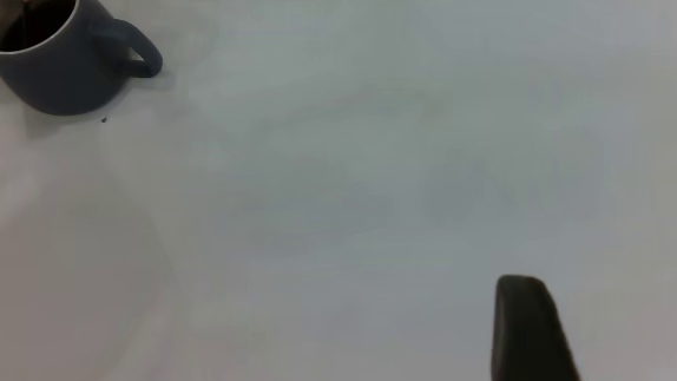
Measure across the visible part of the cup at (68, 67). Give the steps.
True size ≈ 9.4 cm
Edge pixels: (35, 109), (110, 15)
Size in pixels = sqrt((110 - 35)^2 + (109 - 15)^2) = 120 px
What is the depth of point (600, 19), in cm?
57.6
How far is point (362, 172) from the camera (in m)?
0.526
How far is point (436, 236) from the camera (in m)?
0.497
